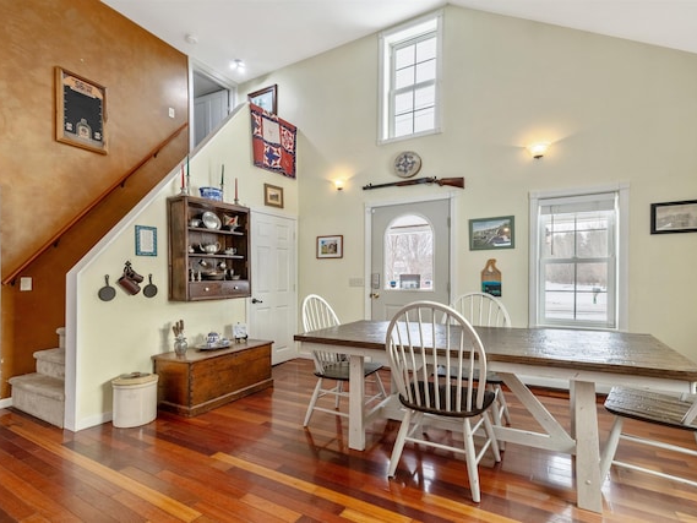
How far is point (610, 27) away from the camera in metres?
3.49

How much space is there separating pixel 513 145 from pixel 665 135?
124 cm

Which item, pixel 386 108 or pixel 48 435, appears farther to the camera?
pixel 386 108

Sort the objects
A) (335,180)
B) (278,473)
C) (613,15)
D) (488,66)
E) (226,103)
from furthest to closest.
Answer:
(226,103)
(335,180)
(488,66)
(613,15)
(278,473)

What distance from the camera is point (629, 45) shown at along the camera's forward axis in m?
3.61

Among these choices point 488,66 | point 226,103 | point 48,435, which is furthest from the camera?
point 226,103

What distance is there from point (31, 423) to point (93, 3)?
434cm

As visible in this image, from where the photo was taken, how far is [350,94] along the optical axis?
201 inches

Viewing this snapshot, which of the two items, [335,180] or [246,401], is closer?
[246,401]

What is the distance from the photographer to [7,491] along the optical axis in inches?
77.4

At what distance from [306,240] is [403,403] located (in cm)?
353

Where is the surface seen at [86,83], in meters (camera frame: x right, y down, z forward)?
(-2.84, -1.92, 4.02)

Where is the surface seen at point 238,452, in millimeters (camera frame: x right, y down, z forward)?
(-714, 1233, 2436)

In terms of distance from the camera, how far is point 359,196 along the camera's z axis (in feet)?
16.4

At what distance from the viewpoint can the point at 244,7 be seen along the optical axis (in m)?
4.48

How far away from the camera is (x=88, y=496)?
76.1 inches

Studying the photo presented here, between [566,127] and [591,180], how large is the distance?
1.92 ft

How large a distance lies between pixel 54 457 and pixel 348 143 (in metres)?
4.34

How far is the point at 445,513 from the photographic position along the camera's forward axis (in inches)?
72.2

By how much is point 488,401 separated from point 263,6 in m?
4.79

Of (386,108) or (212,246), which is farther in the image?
(386,108)

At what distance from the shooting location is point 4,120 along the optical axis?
332cm

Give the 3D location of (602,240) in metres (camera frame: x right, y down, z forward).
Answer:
(2.44, -0.20, 3.76)
